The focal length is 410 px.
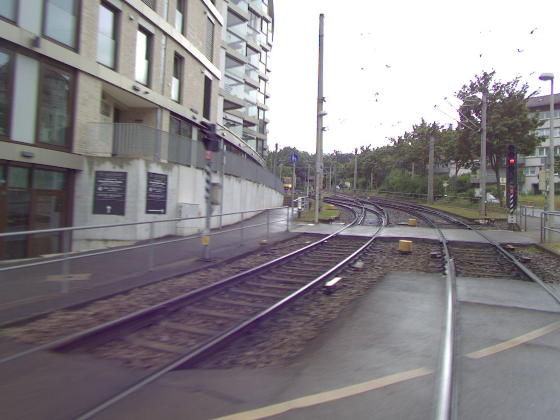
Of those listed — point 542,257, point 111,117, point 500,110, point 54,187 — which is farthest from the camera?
point 500,110

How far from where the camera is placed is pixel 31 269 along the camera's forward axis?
7899 millimetres

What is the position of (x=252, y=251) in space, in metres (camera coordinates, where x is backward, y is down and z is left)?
(-10.84, 1.05, 0.73)

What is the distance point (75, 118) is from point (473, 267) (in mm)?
11500

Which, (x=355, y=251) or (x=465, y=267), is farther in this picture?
(x=355, y=251)

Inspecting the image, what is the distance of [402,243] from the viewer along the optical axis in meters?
11.5

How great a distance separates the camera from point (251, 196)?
66.5 feet

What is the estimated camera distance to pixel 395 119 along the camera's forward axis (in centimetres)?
2509

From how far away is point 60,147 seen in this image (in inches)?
456

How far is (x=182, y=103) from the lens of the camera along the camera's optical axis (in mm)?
17547

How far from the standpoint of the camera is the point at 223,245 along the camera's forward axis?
11.1m

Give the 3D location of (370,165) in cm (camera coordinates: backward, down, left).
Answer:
(-7973, -835, -1770)

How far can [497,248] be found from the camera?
12.4 meters

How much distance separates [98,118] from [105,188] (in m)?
2.88

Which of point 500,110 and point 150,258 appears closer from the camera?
point 150,258

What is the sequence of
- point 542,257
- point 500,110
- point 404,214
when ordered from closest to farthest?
point 542,257 → point 404,214 → point 500,110

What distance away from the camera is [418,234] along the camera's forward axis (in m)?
14.4

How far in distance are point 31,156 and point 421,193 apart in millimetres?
46526

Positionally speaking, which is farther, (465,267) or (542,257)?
(542,257)

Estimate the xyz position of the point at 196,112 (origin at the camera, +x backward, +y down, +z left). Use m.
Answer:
(-18.58, -4.33, 3.87)

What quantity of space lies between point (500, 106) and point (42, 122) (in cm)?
3021

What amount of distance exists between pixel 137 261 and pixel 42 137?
5.97 m

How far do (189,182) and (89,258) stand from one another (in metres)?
5.85
